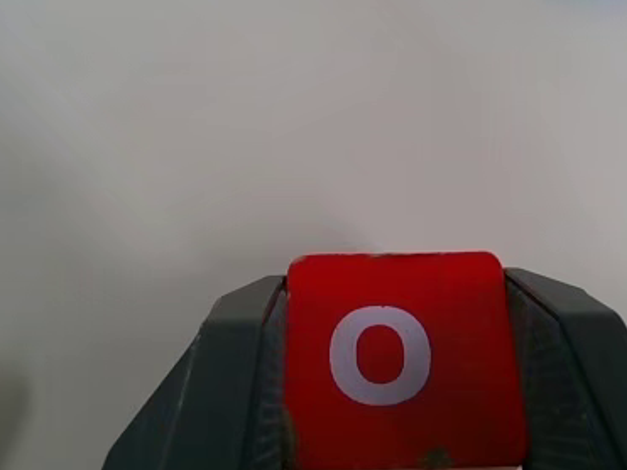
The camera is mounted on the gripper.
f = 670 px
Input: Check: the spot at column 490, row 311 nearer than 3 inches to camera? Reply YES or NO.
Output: NO.
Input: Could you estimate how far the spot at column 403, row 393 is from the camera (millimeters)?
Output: 88 millimeters, roughly.
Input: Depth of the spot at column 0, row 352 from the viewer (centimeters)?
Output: Its depth is about 12.3 centimeters.
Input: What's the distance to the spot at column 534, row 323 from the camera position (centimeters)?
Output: Maybe 8.2 centimeters.
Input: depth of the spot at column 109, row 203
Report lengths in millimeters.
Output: Roughly 138 millimeters.
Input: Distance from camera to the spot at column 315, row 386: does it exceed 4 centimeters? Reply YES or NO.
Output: YES.
